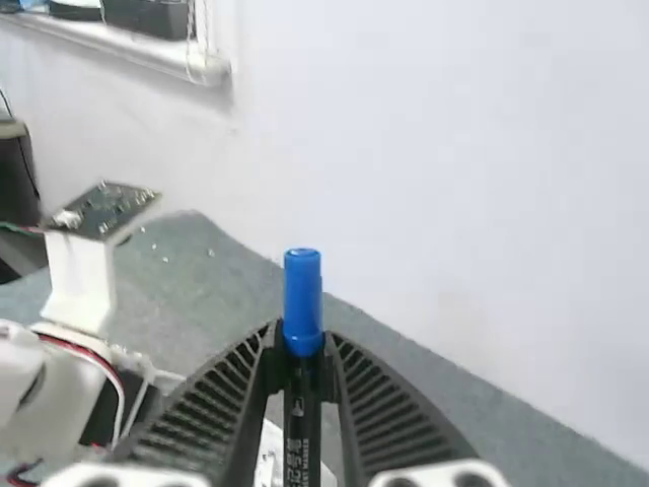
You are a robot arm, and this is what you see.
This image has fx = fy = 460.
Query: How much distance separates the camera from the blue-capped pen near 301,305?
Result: 12.5cm
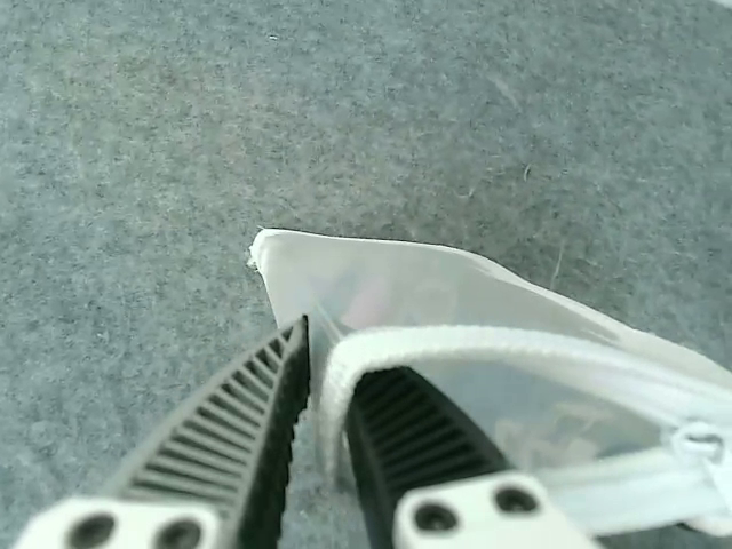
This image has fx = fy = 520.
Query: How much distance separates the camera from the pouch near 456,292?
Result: 28.8cm
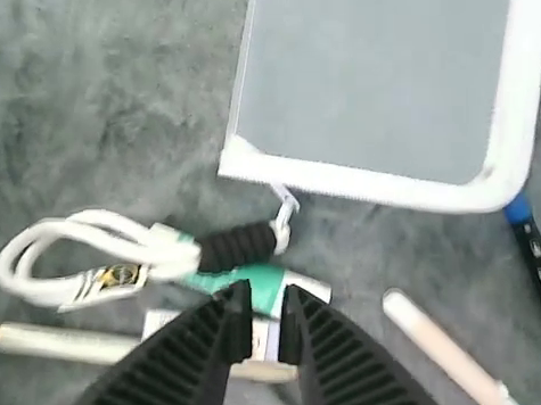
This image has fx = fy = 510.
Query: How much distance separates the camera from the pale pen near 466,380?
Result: 22.0cm
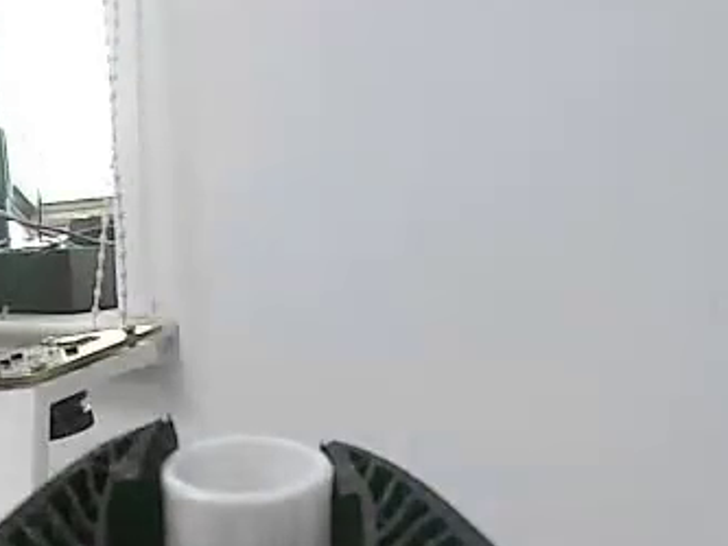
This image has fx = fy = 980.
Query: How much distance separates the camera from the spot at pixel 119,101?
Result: 71.5cm
